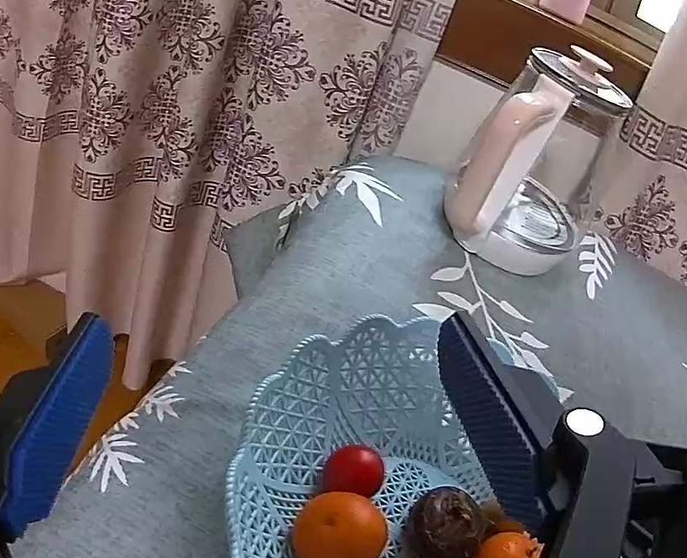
Need the farther of point column 114, row 4 and point column 592, row 144 from the camera.
Answer: Point column 114, row 4 sits farther back.
Depth-wise, point column 85, row 259 or point column 660, row 382: which comes first?
Answer: Point column 660, row 382 is nearer the lens.
Point column 38, row 22 is how far from the camera? No need to be exact.
Answer: 68 centimetres or so.
Which sits further from the lens, point column 614, row 383 or point column 272, row 77?
Answer: point column 272, row 77
Kindly provide the distance between point column 85, row 259 and point column 614, row 383. No need to be exact.
Answer: Around 80 centimetres.
